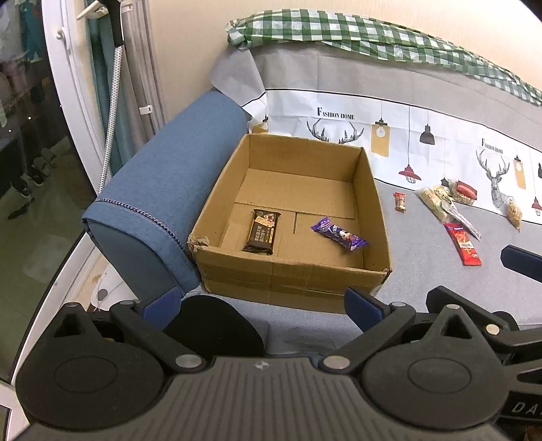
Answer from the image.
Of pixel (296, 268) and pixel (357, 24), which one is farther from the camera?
Pixel (357, 24).
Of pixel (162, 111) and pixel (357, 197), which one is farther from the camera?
Pixel (162, 111).
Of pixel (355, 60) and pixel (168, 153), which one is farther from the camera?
Pixel (355, 60).
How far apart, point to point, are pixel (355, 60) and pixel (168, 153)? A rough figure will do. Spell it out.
Sixty-four centimetres.
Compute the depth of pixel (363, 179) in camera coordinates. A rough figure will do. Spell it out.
Fifty centimetres.
